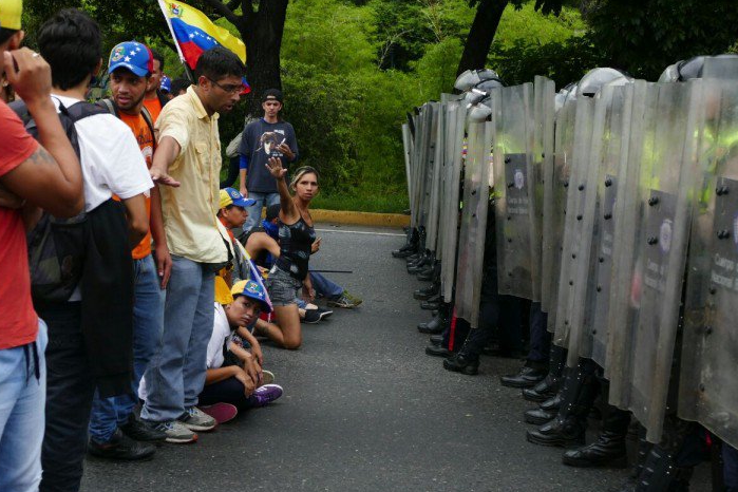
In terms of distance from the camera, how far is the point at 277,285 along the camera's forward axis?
864 cm

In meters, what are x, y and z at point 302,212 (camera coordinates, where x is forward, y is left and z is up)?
(9.01, 0.54, 0.27)

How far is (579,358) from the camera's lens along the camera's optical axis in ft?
19.4

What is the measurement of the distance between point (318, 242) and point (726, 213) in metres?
5.85

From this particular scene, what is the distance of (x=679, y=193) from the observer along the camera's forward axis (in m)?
4.21

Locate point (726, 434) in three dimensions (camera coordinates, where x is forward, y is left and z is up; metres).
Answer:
(3.85, -1.23, -0.65)

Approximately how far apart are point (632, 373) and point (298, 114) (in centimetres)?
1604

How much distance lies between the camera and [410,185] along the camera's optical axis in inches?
583

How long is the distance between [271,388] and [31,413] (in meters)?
3.79

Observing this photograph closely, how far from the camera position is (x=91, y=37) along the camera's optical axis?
3630mm

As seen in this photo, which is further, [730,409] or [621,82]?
[621,82]

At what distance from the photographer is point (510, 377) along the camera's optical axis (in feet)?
25.0

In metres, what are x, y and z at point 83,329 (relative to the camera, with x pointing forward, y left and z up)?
(3.53, 0.90, -0.26)

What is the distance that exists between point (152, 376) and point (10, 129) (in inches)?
123

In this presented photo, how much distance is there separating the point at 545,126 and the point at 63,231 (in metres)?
3.81

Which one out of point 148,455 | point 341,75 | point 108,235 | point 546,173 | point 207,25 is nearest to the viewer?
point 108,235

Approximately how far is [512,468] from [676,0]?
944 cm

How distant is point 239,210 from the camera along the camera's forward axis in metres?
7.73

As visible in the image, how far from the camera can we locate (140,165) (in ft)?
12.1

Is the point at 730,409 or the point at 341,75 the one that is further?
the point at 341,75

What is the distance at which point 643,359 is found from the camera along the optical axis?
4618 mm

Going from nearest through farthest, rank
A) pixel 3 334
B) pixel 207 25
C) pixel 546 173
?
pixel 3 334 → pixel 546 173 → pixel 207 25

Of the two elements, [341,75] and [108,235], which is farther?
[341,75]
